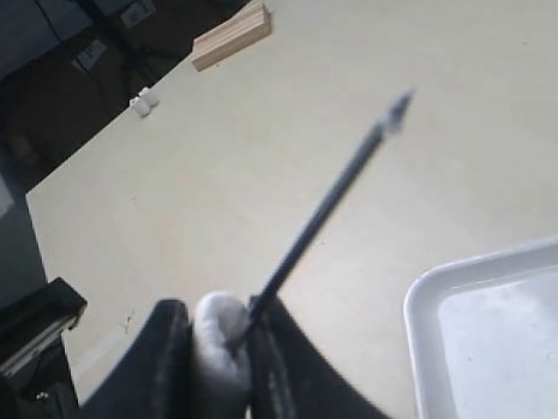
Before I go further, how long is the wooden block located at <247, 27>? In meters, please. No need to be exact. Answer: approx. 0.11 m
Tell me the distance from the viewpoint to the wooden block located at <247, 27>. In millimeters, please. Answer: approx. 756 mm
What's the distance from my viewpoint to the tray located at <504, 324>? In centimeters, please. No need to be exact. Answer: approx. 34 cm
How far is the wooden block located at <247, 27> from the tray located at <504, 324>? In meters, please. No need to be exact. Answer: approx. 0.51 m
